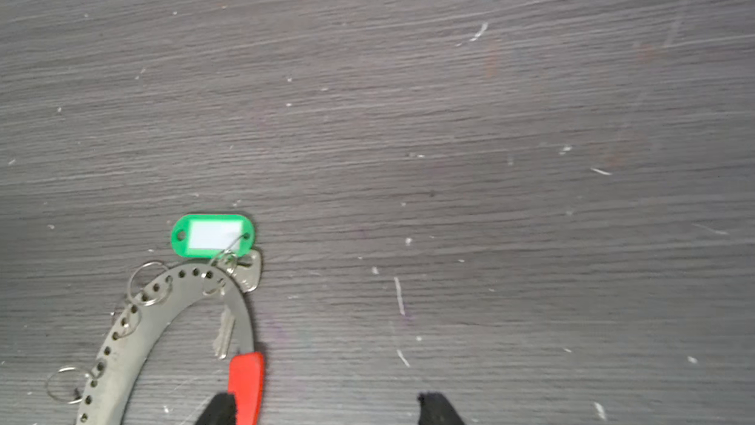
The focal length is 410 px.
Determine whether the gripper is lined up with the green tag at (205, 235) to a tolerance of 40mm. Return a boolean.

False

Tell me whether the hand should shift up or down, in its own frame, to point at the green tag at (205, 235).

Down

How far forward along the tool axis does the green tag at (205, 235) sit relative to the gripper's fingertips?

4.9in

